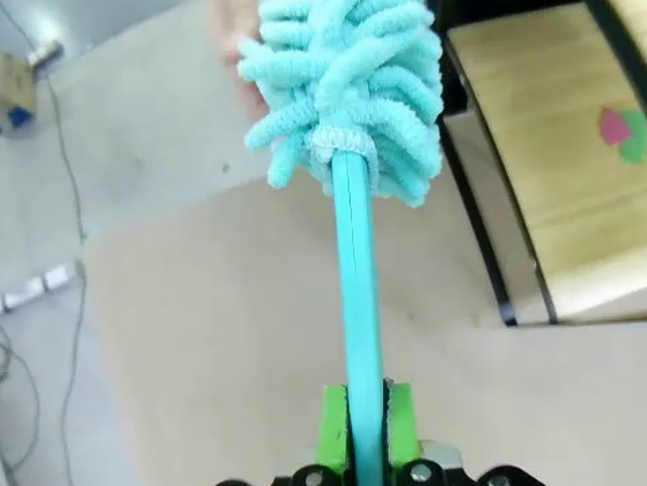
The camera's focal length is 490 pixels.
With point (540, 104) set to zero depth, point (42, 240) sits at 51.2 in.
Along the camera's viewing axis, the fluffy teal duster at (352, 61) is 5.1 in out.
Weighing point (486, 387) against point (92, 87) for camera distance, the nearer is point (486, 387).
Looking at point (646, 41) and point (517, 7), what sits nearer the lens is point (646, 41).
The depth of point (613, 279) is 10.1 in.
